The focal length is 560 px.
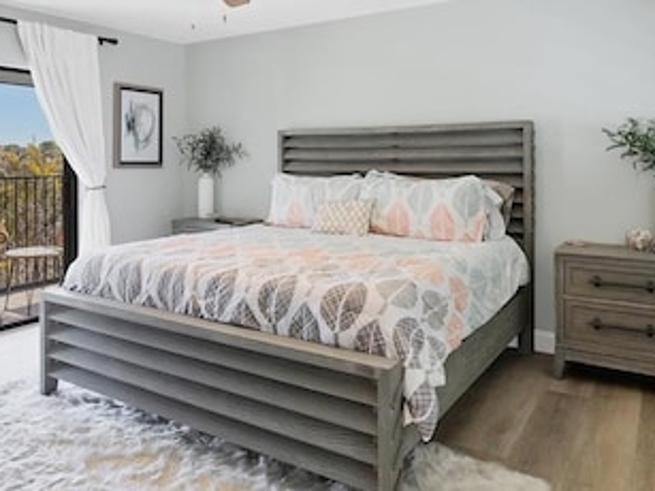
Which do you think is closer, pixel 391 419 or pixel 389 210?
pixel 391 419

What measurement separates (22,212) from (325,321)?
373 centimetres

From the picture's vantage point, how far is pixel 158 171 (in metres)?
5.33

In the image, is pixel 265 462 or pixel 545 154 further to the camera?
pixel 545 154

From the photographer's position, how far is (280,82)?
16.3ft

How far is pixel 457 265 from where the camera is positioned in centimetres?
284

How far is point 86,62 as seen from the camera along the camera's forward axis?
4.41 m

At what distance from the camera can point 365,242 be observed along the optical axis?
3516 mm

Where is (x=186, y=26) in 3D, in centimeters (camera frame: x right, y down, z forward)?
(-127, -196, 471)

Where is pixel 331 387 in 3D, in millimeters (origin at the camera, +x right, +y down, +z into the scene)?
(6, 513, 2207)

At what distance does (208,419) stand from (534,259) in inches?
97.9

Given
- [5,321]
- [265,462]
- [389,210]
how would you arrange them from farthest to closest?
[5,321], [389,210], [265,462]

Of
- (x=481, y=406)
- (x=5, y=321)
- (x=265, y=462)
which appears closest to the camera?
(x=265, y=462)

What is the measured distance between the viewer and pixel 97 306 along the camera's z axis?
285 centimetres

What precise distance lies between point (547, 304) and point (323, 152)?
2.05 metres

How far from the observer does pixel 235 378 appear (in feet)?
8.04

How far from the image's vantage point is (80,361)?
9.78 ft

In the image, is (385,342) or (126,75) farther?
(126,75)

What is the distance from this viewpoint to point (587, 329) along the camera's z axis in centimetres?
341

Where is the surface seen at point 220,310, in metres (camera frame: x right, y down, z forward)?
(-0.48, 0.27, 2.53)

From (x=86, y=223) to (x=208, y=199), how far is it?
1.13 metres

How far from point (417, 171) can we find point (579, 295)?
4.67 feet

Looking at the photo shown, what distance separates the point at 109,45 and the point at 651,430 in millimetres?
4685
